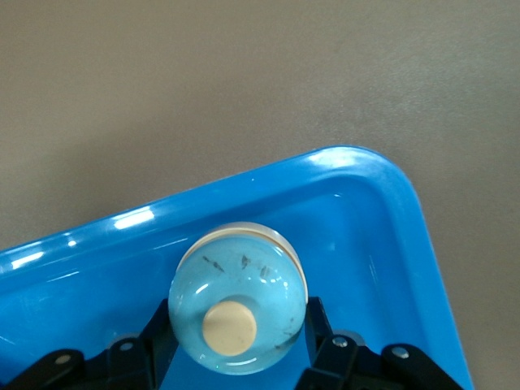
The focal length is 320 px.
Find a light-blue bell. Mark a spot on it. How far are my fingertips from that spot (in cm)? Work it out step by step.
Where the fingertips would meet: at (241, 310), depth ≈ 16.4 cm
Light-blue bell: at (239, 298), depth ≈ 11.4 cm
Forward = object depth − fingertip depth = 11.4 − 16.4 = -5.0 cm
Right of the fingertips ≈ 0.3 cm
Down from the fingertips ≈ -2.3 cm
Distance = √(forward² + right² + down²) = √((-5.0)² + 0.3² + (-2.3)²) = 5.5 cm
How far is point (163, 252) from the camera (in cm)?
18.2
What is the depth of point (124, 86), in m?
0.18
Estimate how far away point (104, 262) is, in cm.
18.3
